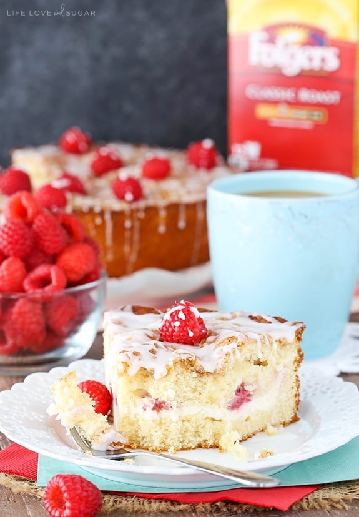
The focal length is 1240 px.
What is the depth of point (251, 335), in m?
0.585
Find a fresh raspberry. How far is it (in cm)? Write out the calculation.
Location: (25, 323)
Edges: (22, 346), (28, 298)
Span in pixels = sqrt((28 - 22)^2 + (346 - 298)^2) = 48 px
Physical span ≈ 2.6 cm
Distance from the camera = focal length * physical span / span in pixels = 1240 * 2.6 / 48 = 67.2 cm
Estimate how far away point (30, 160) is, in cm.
87.6
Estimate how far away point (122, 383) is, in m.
0.569
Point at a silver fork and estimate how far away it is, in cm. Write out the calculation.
Location: (199, 466)
Edges: (73, 439), (280, 482)
Span in pixels = sqrt((280 - 73)^2 + (482 - 439)^2) = 211 px
Physical span ≈ 9.0 cm
Distance from the camera = focal length * physical span / span in pixels = 1240 * 9.0 / 211 = 52.9 cm
